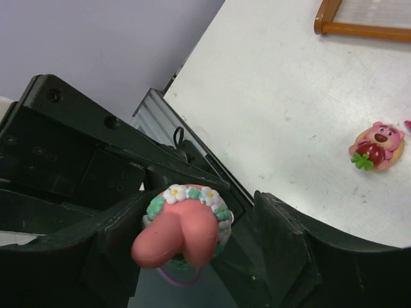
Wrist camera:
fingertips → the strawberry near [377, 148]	25 centimetres
